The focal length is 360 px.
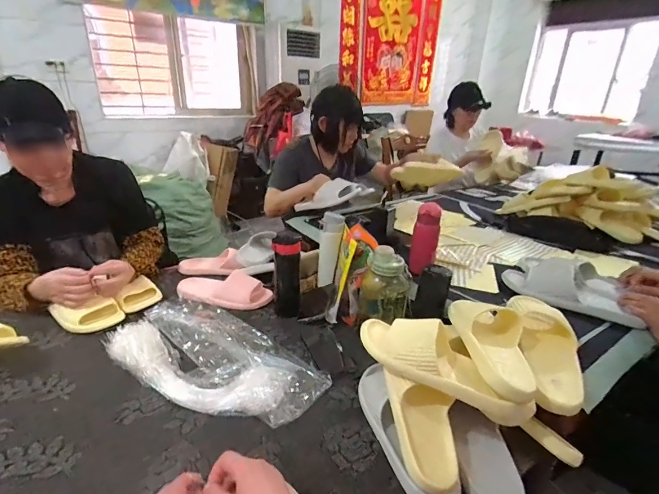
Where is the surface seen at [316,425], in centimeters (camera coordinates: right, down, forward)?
(-2.2, 31.0, 63.0)

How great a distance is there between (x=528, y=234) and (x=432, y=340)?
0.903m

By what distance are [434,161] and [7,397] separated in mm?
1499

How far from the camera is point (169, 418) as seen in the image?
619 millimetres

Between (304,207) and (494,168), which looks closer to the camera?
(304,207)

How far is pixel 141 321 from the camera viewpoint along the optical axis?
0.826m

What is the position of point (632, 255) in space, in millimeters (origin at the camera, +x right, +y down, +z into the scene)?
(858, 23, 1027)

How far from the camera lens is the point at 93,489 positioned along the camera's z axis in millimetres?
511

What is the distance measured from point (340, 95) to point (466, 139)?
1155 mm

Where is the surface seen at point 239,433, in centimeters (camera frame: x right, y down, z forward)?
(-14.8, 30.8, 59.9)

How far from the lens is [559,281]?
2.808ft

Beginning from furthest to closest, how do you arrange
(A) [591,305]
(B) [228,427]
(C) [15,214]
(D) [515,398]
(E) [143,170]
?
(E) [143,170] > (C) [15,214] > (A) [591,305] > (B) [228,427] > (D) [515,398]

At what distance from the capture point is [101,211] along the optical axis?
1.092m

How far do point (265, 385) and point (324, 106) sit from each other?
3.599ft

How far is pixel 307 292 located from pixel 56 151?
729 millimetres

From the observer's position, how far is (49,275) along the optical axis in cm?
82.5

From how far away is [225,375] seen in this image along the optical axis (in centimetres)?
70.5

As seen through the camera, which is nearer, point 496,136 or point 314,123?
point 314,123

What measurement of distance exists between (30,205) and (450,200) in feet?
5.033

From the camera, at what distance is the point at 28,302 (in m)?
0.869

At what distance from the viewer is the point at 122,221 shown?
3.676 feet

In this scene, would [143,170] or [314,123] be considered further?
[143,170]

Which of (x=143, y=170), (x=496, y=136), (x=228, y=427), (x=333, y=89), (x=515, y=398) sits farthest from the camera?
(x=143, y=170)
